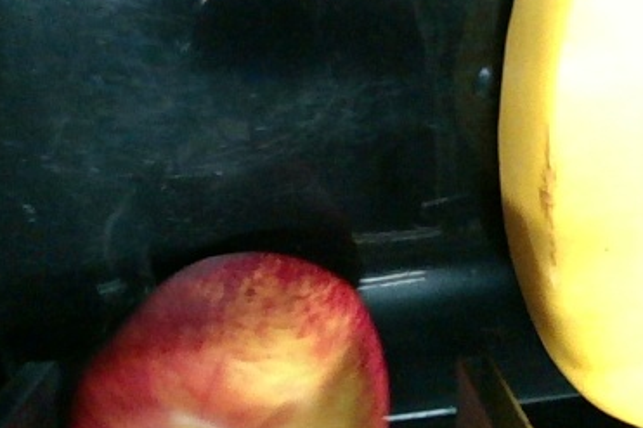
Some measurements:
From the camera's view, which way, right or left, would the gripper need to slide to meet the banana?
right
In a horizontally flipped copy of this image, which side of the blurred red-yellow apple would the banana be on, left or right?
left
